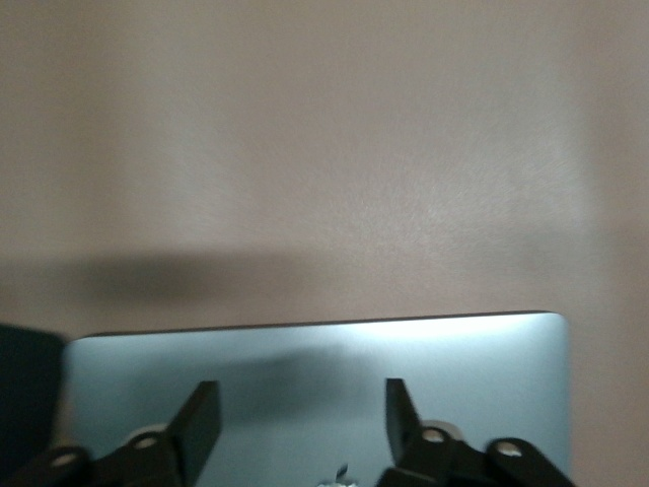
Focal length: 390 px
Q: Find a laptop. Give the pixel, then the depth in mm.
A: (x=488, y=375), 246 mm
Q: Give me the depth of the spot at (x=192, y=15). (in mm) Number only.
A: 234
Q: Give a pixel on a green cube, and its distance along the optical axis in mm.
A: No green cube in this image.
